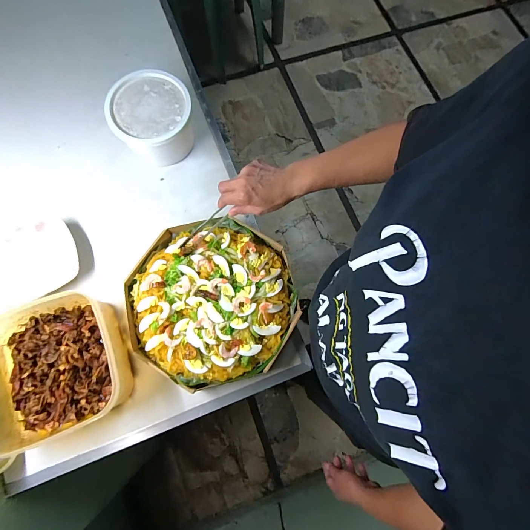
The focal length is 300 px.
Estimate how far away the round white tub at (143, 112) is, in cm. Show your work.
Endpoints: (153, 69), (154, 165)
Physical size ~ 20.4 cm
Size in the image = sqrt((154 - 153)**2 + (165 - 69)**2) = 96 px
Distance = focal length * physical size / size in the image = 300 * 20.4 / 96 = 63.8 cm
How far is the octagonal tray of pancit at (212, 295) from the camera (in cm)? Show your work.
Endpoints: (126, 309), (300, 309)
Physical size ~ 33.0 cm
Size in the image = 300 - 126 = 174 px
Distance = focal length * physical size / size in the image = 300 * 33.0 / 174 = 56.9 cm
